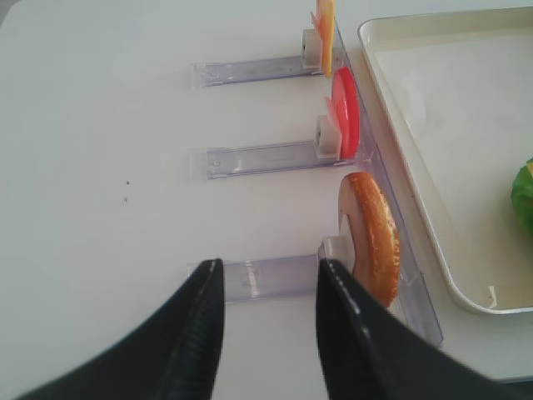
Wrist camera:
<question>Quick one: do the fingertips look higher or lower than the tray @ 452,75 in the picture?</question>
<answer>lower</answer>
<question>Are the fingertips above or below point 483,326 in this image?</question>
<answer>above</answer>
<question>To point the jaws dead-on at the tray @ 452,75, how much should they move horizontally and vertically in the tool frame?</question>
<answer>right 8.3 inches, up 0.5 inches</answer>
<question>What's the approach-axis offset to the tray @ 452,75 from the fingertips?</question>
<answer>14.6 inches</answer>
